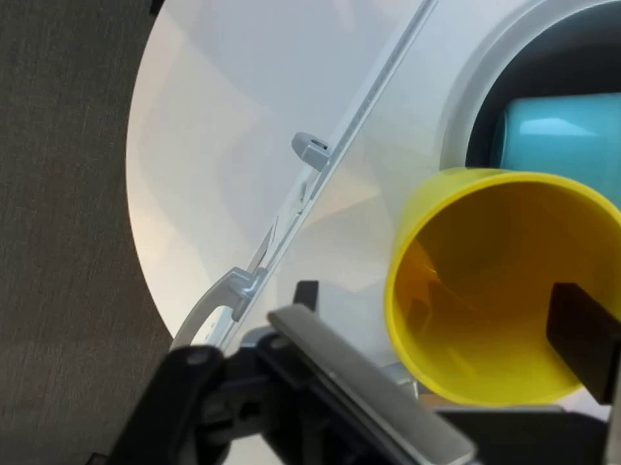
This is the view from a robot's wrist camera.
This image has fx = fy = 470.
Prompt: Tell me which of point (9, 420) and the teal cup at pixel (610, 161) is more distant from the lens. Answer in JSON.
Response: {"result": "point (9, 420)"}

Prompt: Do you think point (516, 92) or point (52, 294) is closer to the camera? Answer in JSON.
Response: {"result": "point (516, 92)"}

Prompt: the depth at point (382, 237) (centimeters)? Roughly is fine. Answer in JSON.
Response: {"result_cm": 22}

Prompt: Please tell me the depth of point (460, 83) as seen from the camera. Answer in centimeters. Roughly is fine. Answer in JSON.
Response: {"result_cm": 20}

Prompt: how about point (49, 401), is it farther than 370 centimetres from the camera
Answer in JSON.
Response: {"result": false}

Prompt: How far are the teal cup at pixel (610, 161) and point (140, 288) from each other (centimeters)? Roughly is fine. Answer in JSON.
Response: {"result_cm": 141}

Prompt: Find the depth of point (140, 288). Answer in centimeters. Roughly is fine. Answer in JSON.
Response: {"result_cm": 145}

